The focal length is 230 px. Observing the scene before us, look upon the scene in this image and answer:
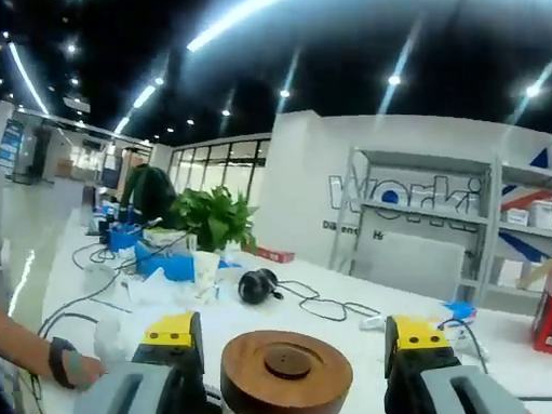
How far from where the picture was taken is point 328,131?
3.115 meters

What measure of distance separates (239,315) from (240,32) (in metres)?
2.600

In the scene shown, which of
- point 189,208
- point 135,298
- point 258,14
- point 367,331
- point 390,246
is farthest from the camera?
point 258,14

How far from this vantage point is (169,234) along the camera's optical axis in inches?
24.32

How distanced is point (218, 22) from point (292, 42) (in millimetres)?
848

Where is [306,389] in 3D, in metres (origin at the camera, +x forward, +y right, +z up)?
(0.091, 0.013, -0.094)

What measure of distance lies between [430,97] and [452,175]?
981 mm

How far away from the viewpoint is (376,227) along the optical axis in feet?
8.019

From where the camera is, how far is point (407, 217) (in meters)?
2.216

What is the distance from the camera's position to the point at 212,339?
0.370 metres

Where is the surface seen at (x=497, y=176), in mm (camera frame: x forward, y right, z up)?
(1217, 1796, 258)

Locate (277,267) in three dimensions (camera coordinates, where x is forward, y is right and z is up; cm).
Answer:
(101.0, 0.2, -27.1)

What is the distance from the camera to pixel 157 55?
7.712 ft

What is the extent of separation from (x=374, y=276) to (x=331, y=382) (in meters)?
1.049

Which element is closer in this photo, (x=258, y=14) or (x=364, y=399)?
(x=364, y=399)

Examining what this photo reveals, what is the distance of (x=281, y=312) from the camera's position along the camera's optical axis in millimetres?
552

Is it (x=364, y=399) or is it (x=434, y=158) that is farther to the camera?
(x=434, y=158)

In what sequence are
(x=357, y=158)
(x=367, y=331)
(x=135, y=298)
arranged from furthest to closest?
(x=357, y=158), (x=367, y=331), (x=135, y=298)

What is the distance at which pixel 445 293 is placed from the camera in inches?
30.31

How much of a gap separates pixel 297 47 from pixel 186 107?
2.747 metres

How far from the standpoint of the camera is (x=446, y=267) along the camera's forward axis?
81.3 centimetres

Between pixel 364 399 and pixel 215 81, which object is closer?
pixel 364 399

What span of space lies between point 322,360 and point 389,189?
267.1cm
